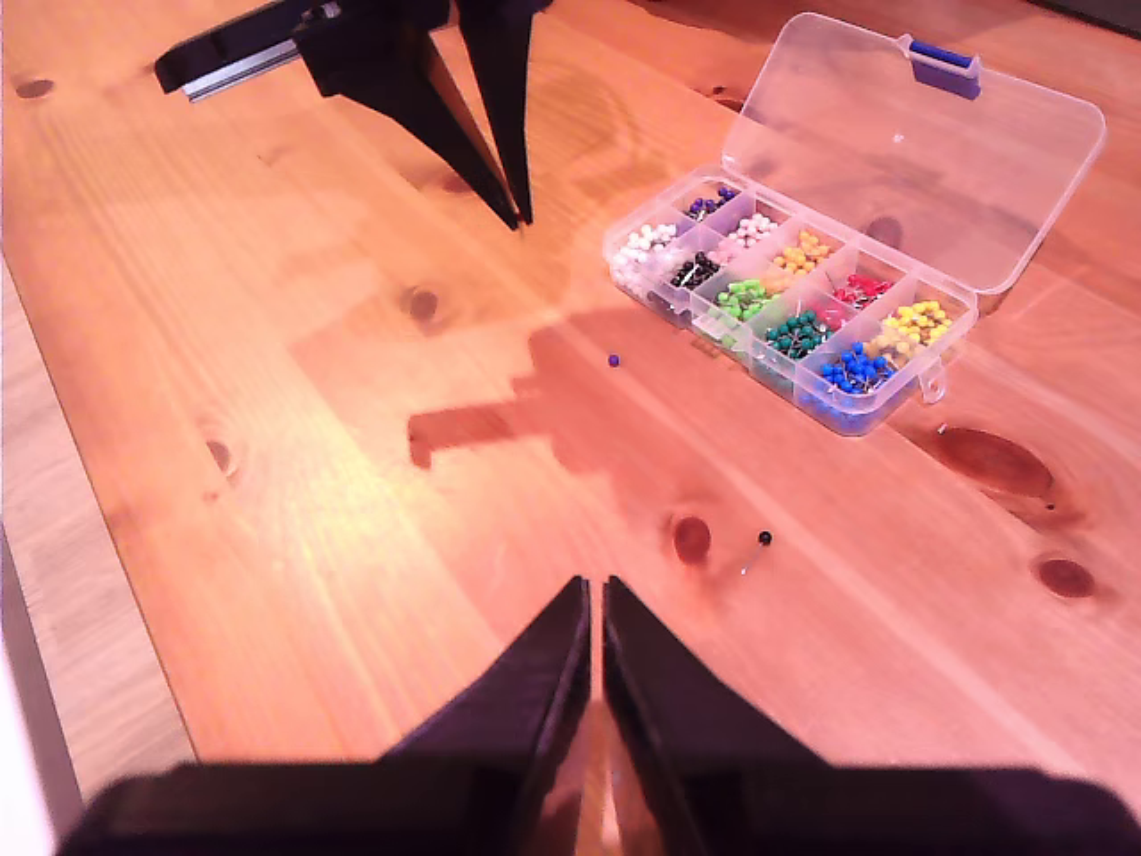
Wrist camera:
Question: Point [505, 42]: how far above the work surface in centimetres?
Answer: About 10.2 centimetres.

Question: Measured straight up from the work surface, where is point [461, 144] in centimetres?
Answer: About 7.0 centimetres.

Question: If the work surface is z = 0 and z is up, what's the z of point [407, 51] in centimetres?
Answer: About 10.4 centimetres.

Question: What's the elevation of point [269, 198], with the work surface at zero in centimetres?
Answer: About 0.0 centimetres.

